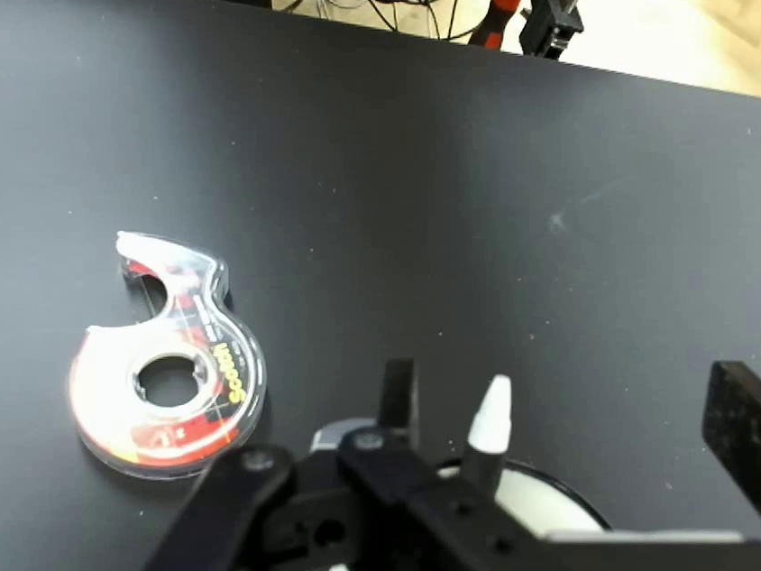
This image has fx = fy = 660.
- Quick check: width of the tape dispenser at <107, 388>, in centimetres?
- Around 6.5 cm, I'd say.
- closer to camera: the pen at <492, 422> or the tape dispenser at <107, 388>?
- The pen is closer.
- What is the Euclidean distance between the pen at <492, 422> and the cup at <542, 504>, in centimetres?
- About 3.3 cm.
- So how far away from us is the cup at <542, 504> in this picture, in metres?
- About 0.182 m.
